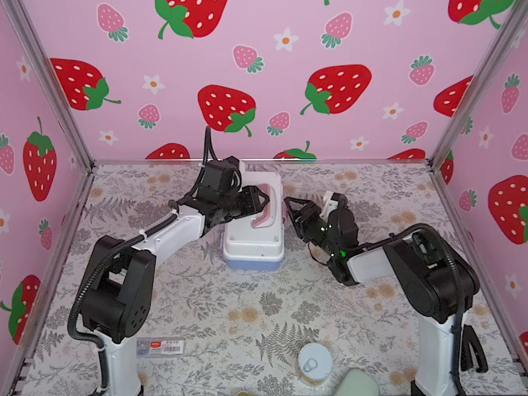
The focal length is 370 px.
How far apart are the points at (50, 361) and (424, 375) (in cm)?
79.0
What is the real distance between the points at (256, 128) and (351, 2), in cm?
44.7
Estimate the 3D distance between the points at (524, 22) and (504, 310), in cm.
72.4
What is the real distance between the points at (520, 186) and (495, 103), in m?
0.25
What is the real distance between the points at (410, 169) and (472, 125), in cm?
21.8
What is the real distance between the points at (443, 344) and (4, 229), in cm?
92.7
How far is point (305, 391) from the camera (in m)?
0.80
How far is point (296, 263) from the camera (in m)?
1.00
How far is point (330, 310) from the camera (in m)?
0.92
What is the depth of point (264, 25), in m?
0.93
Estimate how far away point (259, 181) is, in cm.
100.6
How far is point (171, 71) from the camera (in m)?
1.02
